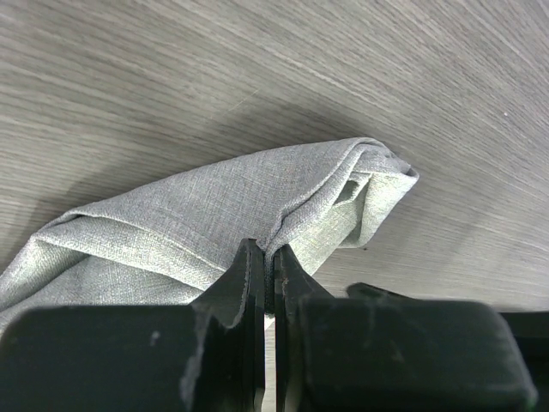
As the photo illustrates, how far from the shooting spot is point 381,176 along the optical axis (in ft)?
0.62

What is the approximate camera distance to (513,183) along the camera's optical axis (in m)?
0.29

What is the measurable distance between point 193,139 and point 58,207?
2.79 inches

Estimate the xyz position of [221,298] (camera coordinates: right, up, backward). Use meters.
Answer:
(-0.013, -0.023, -0.084)

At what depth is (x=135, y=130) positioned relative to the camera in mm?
153

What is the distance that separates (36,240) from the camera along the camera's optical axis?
150 mm

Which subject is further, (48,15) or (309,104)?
(309,104)

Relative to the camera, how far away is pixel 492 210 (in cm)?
30.4

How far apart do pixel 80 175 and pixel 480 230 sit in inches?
12.87

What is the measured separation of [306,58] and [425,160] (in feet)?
0.40

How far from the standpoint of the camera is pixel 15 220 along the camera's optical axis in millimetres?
153

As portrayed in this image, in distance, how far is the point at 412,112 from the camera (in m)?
0.21

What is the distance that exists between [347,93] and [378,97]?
0.02 m

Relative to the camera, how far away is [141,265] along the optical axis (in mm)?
159

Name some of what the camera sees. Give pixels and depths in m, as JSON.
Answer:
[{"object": "napkin", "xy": [214, 222], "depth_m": 0.163}]

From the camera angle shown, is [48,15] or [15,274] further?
[15,274]

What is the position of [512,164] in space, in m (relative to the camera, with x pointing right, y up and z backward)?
(0.199, 0.036, -0.279)
